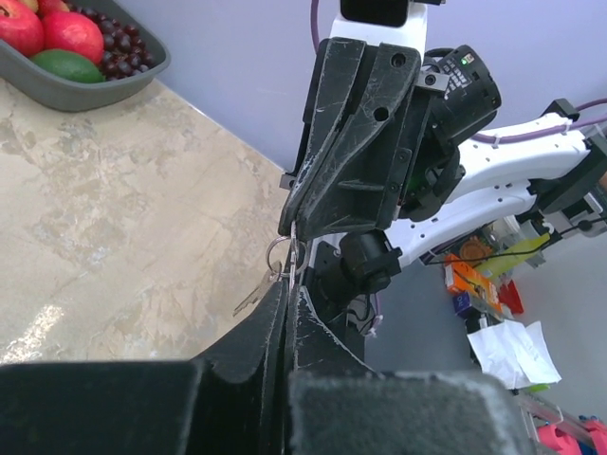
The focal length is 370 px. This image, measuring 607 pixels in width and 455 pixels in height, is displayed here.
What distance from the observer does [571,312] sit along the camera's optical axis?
2451 mm

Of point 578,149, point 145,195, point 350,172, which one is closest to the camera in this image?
point 350,172

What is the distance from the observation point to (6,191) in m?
0.392

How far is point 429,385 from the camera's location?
3.3 cm

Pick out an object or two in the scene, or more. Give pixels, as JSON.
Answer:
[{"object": "key", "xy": [252, 300]}]

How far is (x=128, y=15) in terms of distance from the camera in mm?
612

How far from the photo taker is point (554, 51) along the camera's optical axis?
0.604 metres

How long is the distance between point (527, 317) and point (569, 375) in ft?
1.713

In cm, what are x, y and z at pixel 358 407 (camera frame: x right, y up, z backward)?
(0.4, -1.5, -3.1)

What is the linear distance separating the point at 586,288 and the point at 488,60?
2513 mm

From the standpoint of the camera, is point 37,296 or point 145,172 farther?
point 145,172

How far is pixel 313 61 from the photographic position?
25.86 inches

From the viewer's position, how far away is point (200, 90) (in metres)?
0.719

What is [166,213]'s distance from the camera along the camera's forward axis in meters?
0.505

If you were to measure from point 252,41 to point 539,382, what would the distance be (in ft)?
2.836

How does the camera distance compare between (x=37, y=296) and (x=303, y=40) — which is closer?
(x=37, y=296)

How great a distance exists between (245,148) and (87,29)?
0.301 metres

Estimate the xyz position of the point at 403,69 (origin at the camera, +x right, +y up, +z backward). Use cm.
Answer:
(5.0, 8.5, -19.4)
